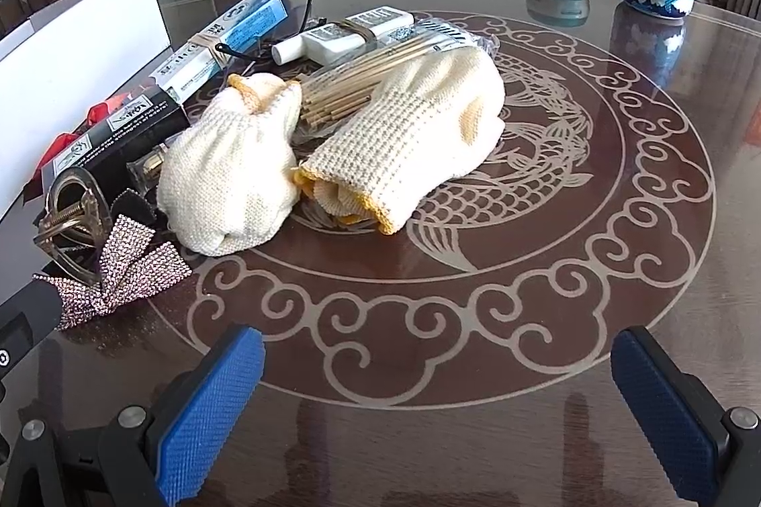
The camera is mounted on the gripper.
**How far does the camera sit from the cream knitted glove at (429, 124)? Don't use digits.**
one hundred seventy-one millimetres

**Give me the width of the cream knitted glove at (429, 124), please. Don't use digits.**
fifty-one millimetres

